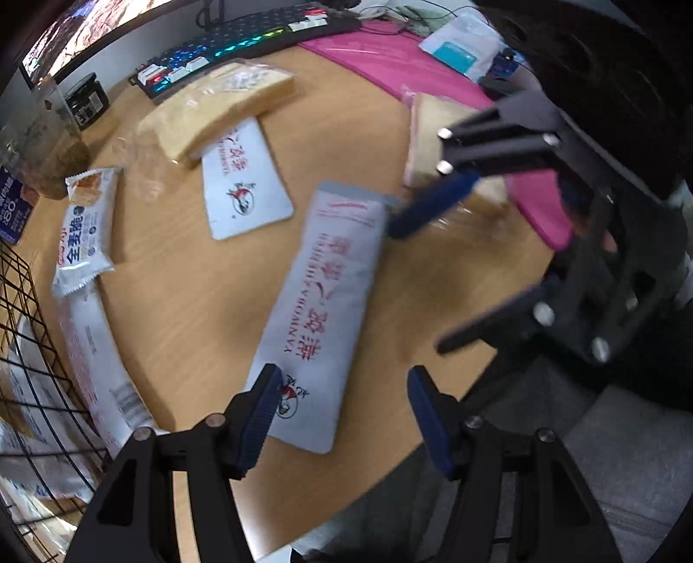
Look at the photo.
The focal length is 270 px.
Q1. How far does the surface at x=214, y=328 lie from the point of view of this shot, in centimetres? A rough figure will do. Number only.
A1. 13

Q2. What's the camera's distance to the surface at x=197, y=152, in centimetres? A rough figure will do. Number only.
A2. 15

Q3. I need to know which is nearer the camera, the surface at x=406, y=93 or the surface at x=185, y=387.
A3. surface at x=185, y=387

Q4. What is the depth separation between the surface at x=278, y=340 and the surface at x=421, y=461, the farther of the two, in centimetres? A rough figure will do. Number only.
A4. 9

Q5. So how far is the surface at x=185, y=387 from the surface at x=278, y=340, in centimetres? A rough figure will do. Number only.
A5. 6

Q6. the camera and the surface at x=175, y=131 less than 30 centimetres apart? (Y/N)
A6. Y

